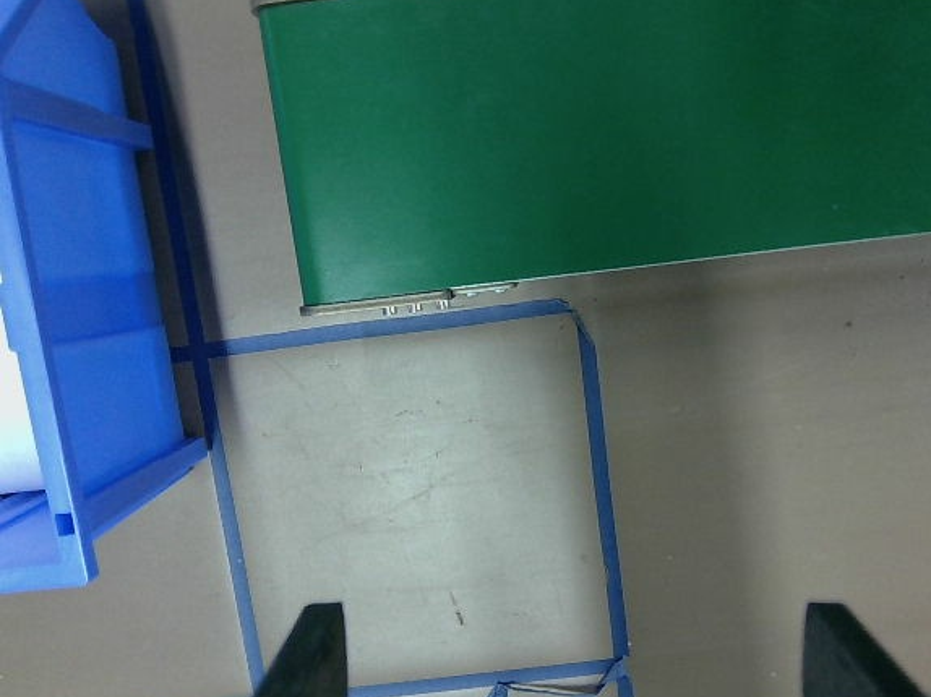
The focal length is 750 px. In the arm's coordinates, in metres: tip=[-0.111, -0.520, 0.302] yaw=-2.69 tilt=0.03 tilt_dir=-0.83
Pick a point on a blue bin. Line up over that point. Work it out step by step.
Blue bin: pixel (91, 433)
Spot straight below the gripper: (551, 396)
Offset right in the picture ≈ -0.229 m
Offset up in the picture ≈ 0.001 m
Picture right, in the arm's axes = (cos(yaw), sin(yaw)) = (cos(-2.69), sin(-2.69)) = (-0.900, -0.436)
Picture up, in the arm's axes = (-sin(yaw), cos(yaw)) = (0.436, -0.900)
Move = offset right × picture right + offset up × picture up = -0.229 × (-0.900, -0.436) + 0.001 × (0.436, -0.900) = (0.207, 0.099) m
New position = tip + move = (-0.111, -0.520) + (0.207, 0.099) = (0.096, -0.421) m
Length of the move = √(0.207² + 0.099²) = 0.229 m
Lined up before moving (within 0.02 m)? 0.229 ≥ 0.02, so no
